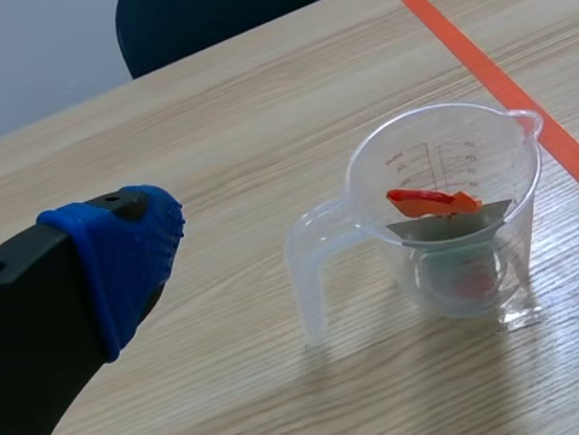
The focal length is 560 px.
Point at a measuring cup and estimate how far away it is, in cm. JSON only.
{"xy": [459, 270], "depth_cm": 25.8}
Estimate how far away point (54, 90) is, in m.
0.82
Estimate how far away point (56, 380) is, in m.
0.08
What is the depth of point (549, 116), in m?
0.39
